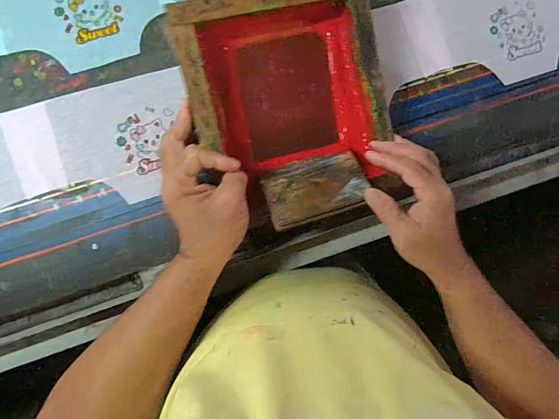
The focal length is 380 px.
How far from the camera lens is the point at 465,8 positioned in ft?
1.69

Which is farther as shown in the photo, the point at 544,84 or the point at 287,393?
the point at 544,84

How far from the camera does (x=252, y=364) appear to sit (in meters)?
0.35

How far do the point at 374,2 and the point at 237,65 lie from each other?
230 millimetres

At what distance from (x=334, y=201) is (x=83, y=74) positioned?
0.37 meters

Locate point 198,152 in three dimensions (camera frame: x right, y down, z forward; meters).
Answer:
(-0.081, -0.059, 0.390)

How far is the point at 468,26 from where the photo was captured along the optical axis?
514mm

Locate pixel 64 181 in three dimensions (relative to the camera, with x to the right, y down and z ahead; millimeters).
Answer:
(-270, -38, 507)

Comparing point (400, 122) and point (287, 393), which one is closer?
point (287, 393)

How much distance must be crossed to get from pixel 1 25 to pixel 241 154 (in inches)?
13.82

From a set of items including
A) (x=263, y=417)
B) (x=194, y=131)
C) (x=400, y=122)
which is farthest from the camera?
(x=400, y=122)

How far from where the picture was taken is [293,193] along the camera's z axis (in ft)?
1.46

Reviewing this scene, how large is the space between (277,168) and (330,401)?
0.842 feet

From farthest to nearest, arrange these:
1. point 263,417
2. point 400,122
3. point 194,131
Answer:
point 400,122 > point 194,131 > point 263,417

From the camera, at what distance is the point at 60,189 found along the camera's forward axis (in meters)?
0.51

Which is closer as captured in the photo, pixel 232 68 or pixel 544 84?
pixel 232 68

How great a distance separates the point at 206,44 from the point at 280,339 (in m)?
0.33

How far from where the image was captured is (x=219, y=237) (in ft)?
1.32

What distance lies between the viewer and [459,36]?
51.5 centimetres

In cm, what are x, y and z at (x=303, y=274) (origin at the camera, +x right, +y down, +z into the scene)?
(3.1, 8.0, 47.0)

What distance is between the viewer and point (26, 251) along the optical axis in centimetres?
52.0

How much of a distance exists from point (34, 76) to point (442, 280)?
56.6 cm

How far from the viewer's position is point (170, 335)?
0.41 m
